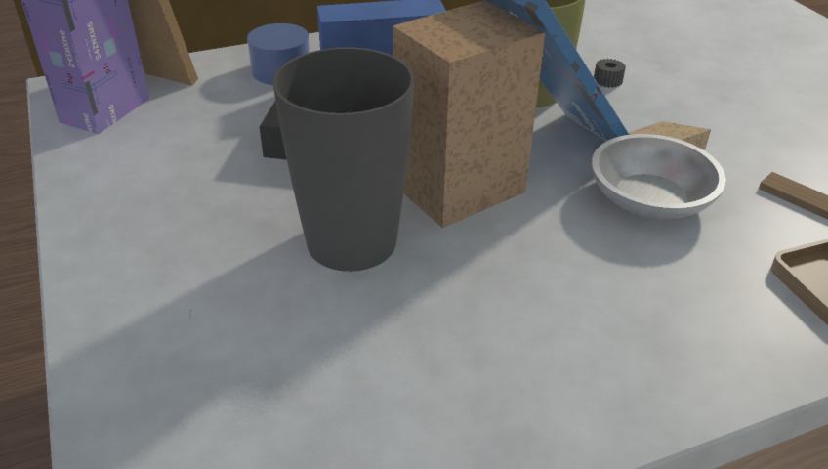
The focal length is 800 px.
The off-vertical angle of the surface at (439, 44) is 90°.
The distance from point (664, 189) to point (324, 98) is 10 inches.
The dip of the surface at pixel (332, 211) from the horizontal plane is 84°.
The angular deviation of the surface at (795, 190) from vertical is 90°.
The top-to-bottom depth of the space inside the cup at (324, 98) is 5 inches.
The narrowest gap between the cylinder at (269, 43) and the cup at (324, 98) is 8 inches.
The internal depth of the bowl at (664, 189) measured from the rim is 1 inch.
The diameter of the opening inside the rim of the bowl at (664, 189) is 3 inches.
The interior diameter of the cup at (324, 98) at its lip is 3 inches.
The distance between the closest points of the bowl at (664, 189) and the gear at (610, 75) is 5 inches.
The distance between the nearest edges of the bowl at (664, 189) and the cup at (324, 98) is 6 inches.
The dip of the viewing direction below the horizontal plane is 39°.
